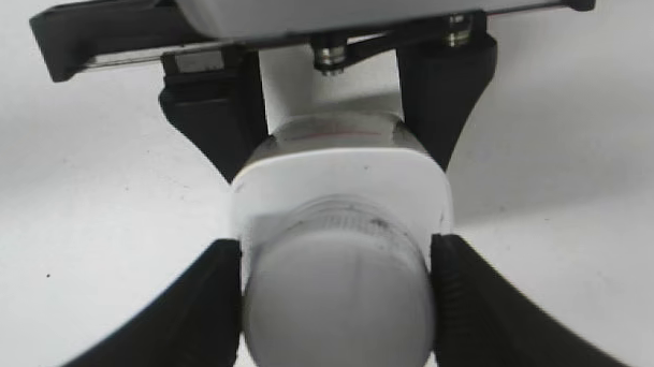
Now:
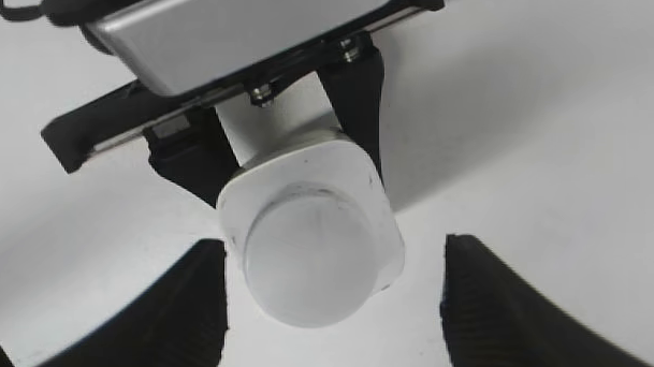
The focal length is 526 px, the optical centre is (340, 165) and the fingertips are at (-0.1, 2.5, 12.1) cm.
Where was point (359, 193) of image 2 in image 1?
[423, 233]
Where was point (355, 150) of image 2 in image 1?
[434, 172]
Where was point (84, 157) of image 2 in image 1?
[79, 66]
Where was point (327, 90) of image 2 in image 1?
[400, 64]
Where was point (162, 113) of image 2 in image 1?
[193, 41]
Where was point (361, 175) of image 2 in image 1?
[433, 210]
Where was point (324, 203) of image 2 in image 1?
[375, 248]
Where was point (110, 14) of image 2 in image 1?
out of view
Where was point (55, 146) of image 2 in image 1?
[44, 42]
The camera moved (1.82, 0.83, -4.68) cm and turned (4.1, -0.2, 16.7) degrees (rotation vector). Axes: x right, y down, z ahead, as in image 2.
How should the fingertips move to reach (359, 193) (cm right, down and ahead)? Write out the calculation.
Same point in image 1: (423, 233)
Lens distortion: small
With the camera's turn undone = (423, 233) rotated by (-4.1, 0.2, -16.7) degrees = (447, 244)
Shift in x = 447 - 359 = 88 px
Pixels from centre = 447 - 340 = 107 px
Depth = (focal length × move right - pixels from centre × move ahead) / shift = (526 × 1.82 - 107 × (-4.68)) / 88 = (957.32 - (-500.76)) / 88 = 1458.08 / 88 = 16.6 cm
Right of the camera = (x - centre x) × depth / focal length = (359 - 340) × 16.6 / 526 = 0.6 cm
Down from the camera = (y - centre y) × depth / focal length = (193 - 165) × 16.6 / 526 = 0.9 cm
Offset = (right, down, depth) - fingertips = (0.6, 0.9, 16.6) - (-0.1, 2.5, 12.1) = (0.7, -1.6, 4.5) cm
Between the fingers? no
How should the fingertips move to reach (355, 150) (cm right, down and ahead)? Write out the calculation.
Same point in image 1: (434, 172)
Lens distortion: small
With the camera's turn undone = (434, 172) rotated by (-4.1, 0.2, -16.7) degrees = (440, 182)
Shift in x = 440 - 355 = 85 px
Pixels from centre = 440 - 340 = 100 px
Depth = (focal length × move right - pixels from centre × move ahead) / shift = (526 × 1.82 - 100 × (-4.68)) / 85 = (957.32 - (-468)) / 85 = 1425.32 / 85 = 16.8 cm
Right of the camera = (x - centre x) × depth / focal length = (355 - 340) × 16.8 / 526 = 0.5 cm
Down from the camera = (y - centre y) × depth / focal length = (150 - 165) × 16.8 / 526 = -0.5 cm
Offset = (right, down, depth) - fingertips = (0.5, -0.5, 16.8) - (-0.1, 2.5, 12.1) = (0.6, -3.0, 4.7) cm
Between the fingers? no
